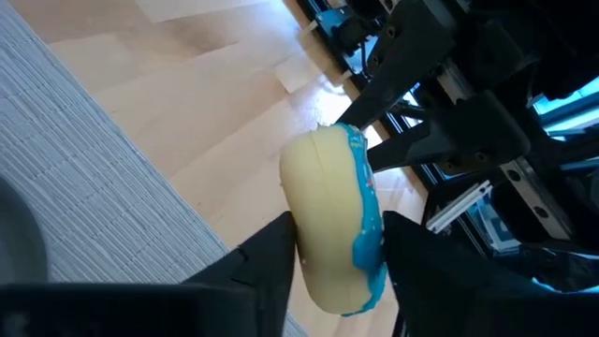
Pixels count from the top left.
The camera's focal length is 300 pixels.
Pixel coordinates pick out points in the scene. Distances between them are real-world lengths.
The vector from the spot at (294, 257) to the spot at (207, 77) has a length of 11.6 inches.
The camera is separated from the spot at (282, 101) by 16.4 inches.
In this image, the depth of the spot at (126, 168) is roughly 9.7 inches.
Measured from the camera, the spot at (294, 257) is 3.9 inches away.
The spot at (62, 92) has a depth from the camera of 9.2 inches.
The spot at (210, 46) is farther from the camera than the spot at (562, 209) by 9.1 inches.
